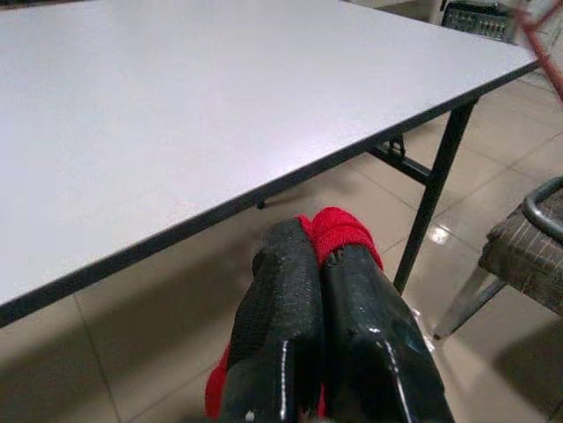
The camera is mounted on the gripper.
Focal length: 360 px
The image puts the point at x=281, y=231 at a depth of 85 mm.
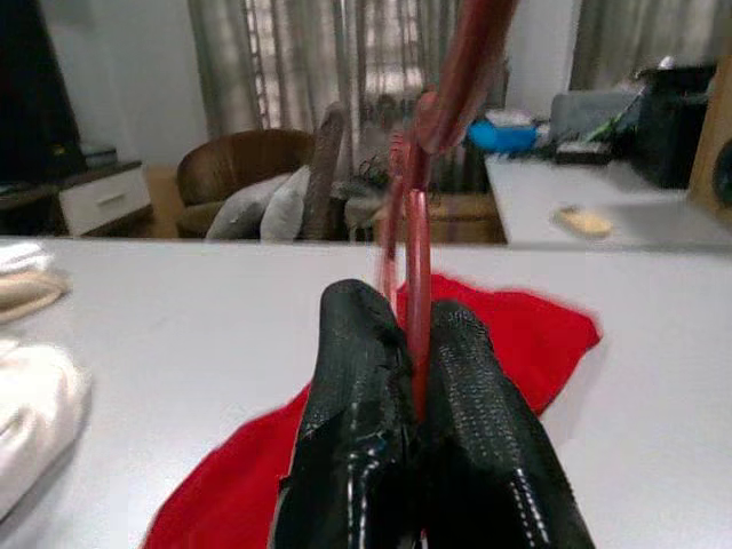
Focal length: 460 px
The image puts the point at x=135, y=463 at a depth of 358 mm.
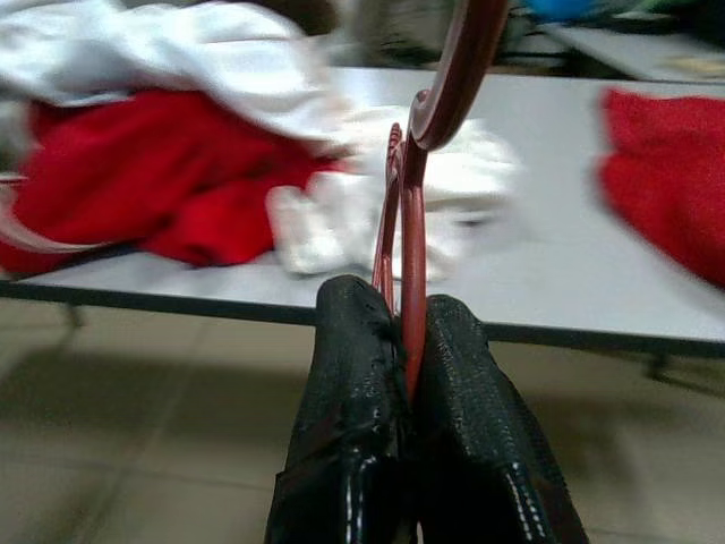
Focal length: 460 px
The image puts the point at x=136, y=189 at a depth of 316 mm.
